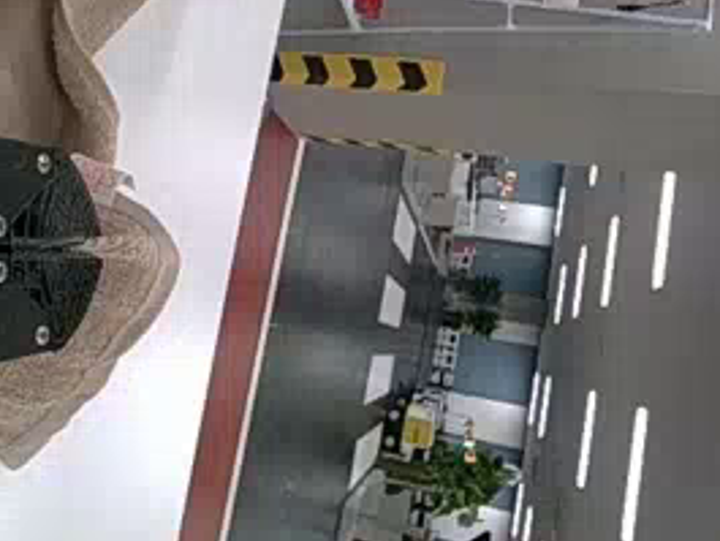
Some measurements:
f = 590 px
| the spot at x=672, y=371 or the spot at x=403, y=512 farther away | The spot at x=403, y=512. |
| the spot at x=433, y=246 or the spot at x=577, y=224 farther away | The spot at x=577, y=224. |
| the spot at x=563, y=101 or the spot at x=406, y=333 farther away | The spot at x=406, y=333. |
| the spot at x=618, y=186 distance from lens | 9.35 metres. |
